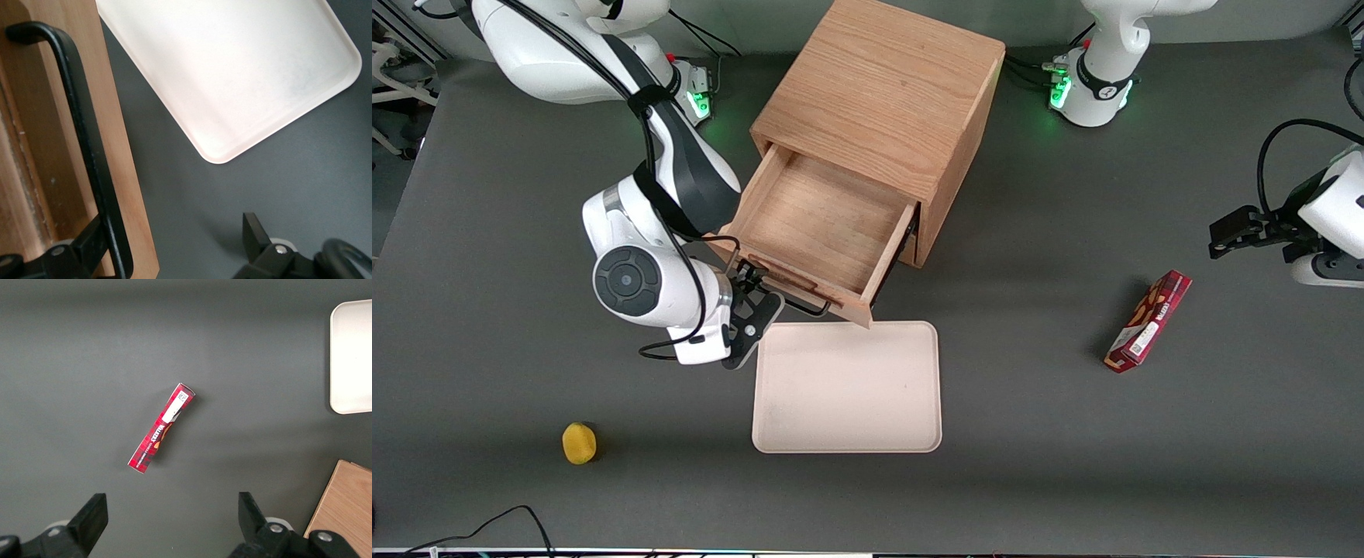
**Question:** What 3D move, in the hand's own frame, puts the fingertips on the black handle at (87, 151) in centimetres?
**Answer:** left by 4.5 centimeters, up by 5.1 centimeters, back by 2.7 centimeters

